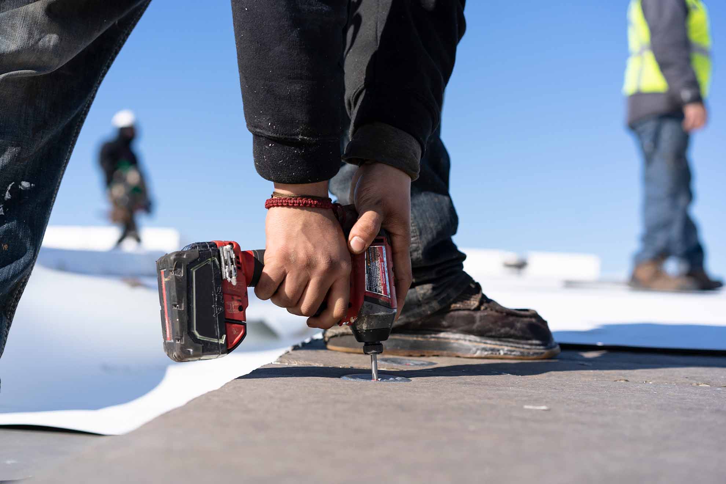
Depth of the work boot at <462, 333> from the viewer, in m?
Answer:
around 1.193 m
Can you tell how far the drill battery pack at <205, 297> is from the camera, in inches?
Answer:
around 34.1 in
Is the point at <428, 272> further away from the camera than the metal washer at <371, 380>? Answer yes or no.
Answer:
yes
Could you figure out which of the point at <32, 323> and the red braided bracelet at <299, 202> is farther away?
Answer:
the point at <32, 323>
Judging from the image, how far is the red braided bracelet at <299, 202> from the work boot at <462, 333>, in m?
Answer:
around 0.404 m
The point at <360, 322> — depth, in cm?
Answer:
around 94.2 cm
